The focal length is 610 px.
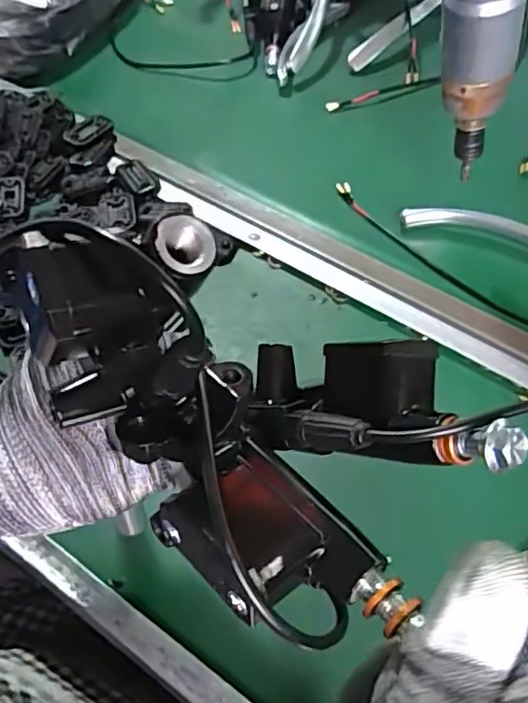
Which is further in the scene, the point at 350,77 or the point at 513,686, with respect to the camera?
the point at 350,77

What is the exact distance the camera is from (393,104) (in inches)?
22.25

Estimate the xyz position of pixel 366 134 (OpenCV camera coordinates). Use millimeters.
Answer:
(93, -189, 553)

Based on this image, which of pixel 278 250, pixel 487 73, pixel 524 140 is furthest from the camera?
pixel 524 140

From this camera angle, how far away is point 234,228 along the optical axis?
48.5 centimetres

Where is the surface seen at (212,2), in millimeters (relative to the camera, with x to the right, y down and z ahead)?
(-51, -368, 696)

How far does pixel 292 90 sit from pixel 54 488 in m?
0.47

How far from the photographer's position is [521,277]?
0.45 metres

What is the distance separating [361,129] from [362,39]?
11.5cm

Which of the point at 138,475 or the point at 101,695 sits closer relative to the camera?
the point at 138,475

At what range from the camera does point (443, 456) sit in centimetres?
18.6

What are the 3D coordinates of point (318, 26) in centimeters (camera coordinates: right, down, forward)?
(5.4, -30.6, 61.0)

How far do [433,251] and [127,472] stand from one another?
321 mm

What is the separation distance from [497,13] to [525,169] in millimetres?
218

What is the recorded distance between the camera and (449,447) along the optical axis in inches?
7.26

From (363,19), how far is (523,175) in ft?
0.89

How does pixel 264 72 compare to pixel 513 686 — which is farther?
pixel 264 72

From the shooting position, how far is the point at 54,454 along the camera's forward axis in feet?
0.76

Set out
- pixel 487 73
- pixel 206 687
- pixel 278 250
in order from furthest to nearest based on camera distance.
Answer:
1. pixel 278 250
2. pixel 487 73
3. pixel 206 687

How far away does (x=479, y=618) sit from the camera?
5.19 inches

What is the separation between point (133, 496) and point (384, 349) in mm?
119

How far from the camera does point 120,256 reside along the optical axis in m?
0.16

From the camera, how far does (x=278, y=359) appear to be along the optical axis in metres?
0.23
